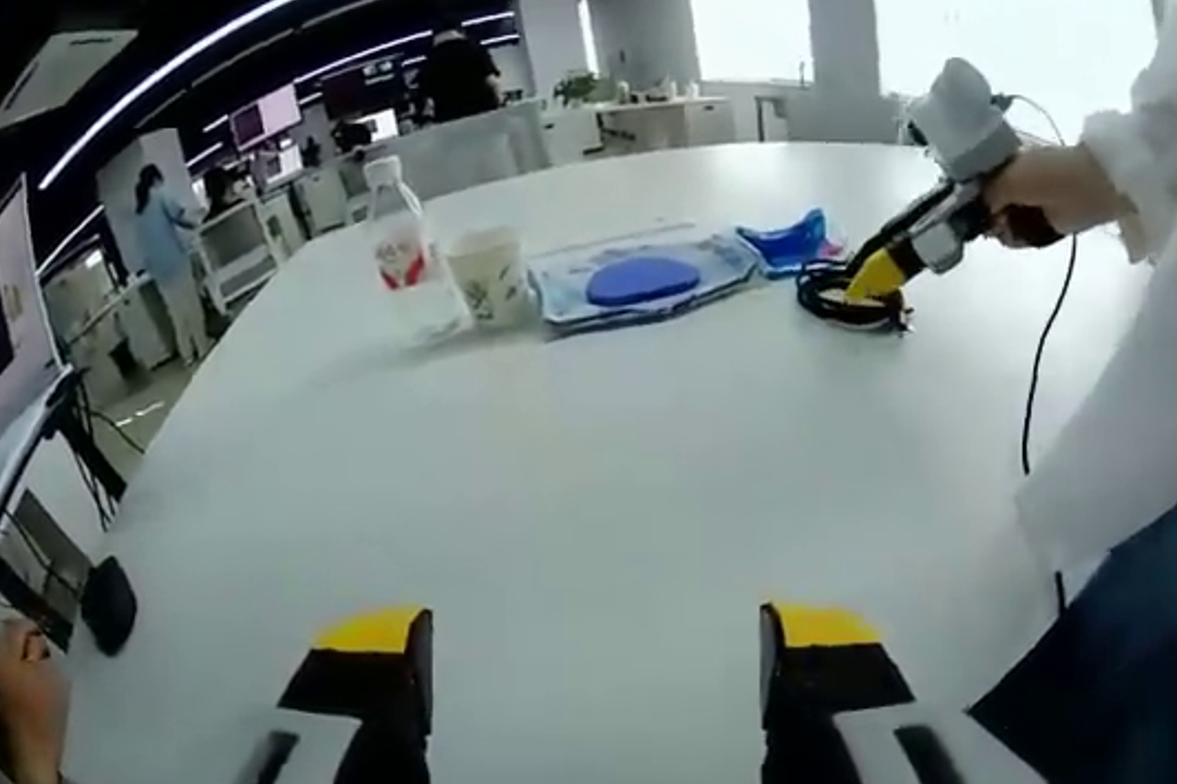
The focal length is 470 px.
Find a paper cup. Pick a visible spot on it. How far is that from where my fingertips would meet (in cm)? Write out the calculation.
Where the fingertips would meet: pixel (587, 586), depth ≈ 12.4 cm
Paper cup: pixel (484, 257), depth ≈ 36.0 cm
Ahead = object depth - fingertip depth = 36.0 - 12.4 = 23.6 cm
Right of the fingertips ≈ -8.9 cm
Down from the fingertips ≈ -17.3 cm
Distance = √(ahead² + right² + down²) = √(23.6² + (-8.9)² + (-17.3)²) = 30.6 cm
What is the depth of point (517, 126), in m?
1.139
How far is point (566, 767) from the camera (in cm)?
14.3
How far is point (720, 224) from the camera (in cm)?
55.9
